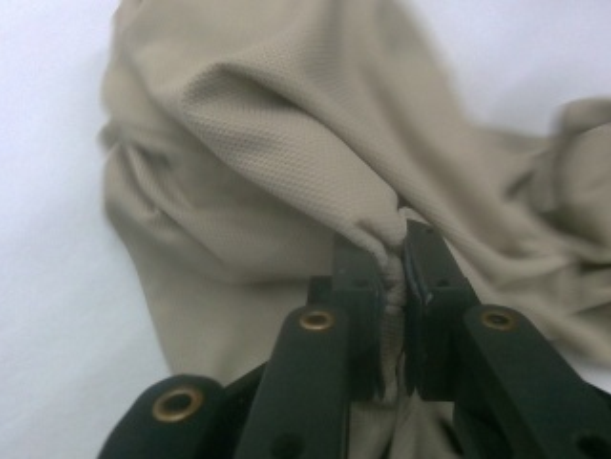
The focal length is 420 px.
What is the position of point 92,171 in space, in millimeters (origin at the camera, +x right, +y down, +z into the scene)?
(-85, -23, 174)

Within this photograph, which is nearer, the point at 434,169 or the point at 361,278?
the point at 361,278

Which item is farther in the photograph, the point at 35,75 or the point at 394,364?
the point at 35,75

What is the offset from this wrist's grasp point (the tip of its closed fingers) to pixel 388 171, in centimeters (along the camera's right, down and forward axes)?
(0.3, -2.4, 0.2)

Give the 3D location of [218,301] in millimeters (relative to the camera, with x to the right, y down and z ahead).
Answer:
(-27, 23, 134)

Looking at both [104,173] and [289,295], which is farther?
[104,173]

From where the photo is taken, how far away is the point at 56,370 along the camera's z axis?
133 mm

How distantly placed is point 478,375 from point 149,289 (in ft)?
0.346

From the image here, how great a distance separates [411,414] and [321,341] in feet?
0.127

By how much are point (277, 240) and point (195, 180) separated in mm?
34

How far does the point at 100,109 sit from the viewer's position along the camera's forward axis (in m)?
0.194

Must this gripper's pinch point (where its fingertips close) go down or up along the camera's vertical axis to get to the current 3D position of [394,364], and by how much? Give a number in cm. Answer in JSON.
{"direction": "down", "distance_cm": 2.3}

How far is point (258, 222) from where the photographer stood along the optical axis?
12.6 cm

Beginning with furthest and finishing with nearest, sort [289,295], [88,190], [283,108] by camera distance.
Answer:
[88,190] → [289,295] → [283,108]

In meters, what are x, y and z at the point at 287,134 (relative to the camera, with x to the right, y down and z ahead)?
(-0.004, -0.023, 0.102)

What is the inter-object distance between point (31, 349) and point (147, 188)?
6.1cm

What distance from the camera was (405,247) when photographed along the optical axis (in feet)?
0.308

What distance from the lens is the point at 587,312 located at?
16.0 centimetres

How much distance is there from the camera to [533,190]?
0.580 feet

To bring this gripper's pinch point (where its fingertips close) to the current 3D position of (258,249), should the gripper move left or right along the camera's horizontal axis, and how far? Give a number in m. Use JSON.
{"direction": "left", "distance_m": 0.034}

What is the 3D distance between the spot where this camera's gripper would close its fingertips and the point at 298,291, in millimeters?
35

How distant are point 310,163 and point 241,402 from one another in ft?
0.181

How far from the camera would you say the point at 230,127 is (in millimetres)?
99

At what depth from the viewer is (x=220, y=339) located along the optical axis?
0.406 feet

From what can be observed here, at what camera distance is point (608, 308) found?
0.159 m

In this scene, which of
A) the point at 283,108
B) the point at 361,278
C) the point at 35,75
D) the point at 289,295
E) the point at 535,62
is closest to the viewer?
the point at 361,278

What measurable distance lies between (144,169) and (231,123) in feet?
0.193
